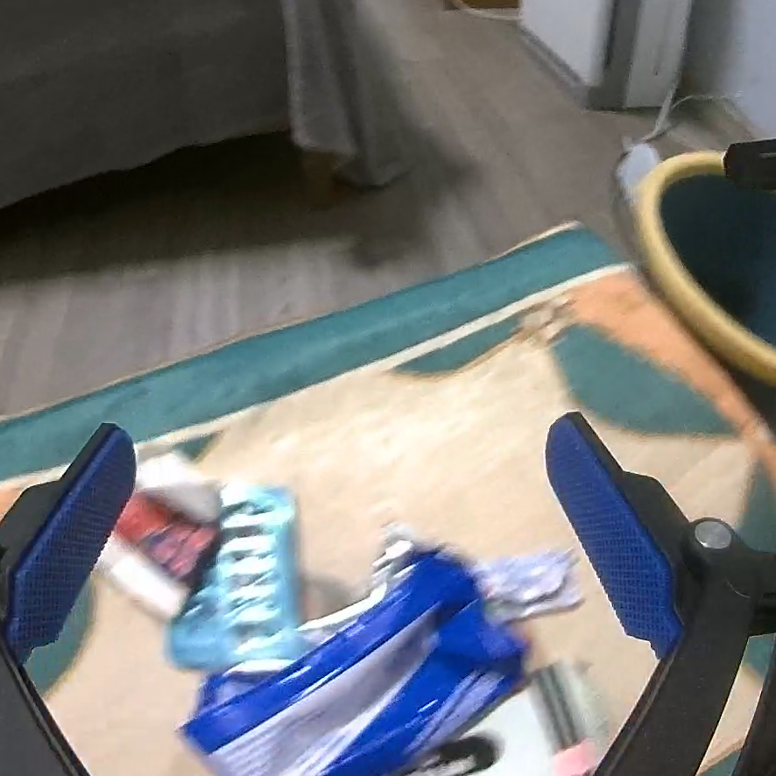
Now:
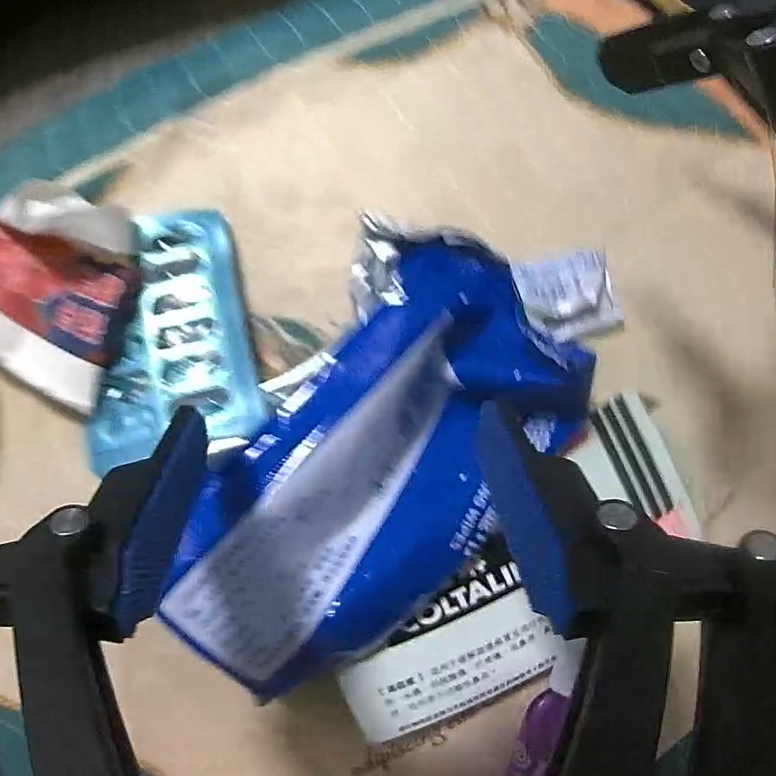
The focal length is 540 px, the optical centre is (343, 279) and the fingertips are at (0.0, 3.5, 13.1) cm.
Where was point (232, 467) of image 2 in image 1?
[270, 681]
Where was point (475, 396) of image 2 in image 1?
[445, 656]
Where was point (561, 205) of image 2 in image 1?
[551, 508]
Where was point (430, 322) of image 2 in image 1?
[420, 609]
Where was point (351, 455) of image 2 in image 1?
[351, 687]
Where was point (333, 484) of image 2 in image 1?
[337, 702]
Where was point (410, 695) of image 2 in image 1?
out of view
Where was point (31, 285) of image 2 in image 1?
[133, 523]
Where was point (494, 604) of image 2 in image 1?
out of view
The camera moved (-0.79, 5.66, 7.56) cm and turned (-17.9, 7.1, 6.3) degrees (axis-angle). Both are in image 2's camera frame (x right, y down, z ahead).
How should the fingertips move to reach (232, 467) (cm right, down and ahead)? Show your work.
Same point in image 1: (270, 681)
Lens distortion: too large to triangulate
Depth ≈ 13.0 cm
Right of the camera ≈ -2.8 cm
Down from the camera ≈ 4.8 cm
From the fingertips = (right, down, depth) - fingertips = (-2.8, 4.8, 13.0) - (0.0, 3.5, 13.1) = (-2.8, 1.3, -0.1) cm
Between the fingers? maybe
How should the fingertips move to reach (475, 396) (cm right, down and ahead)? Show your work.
Same point in image 1: (445, 656)
Lens distortion: too large to triangulate
Depth ≈ 15.4 cm
Right of the camera ≈ 3.9 cm
Down from the camera ≈ 3.5 cm
From the fingertips = (right, down, depth) - fingertips = (3.9, 3.5, 15.4) - (0.0, 3.5, 13.1) = (3.9, 0.0, 2.3) cm
Between the fingers? no
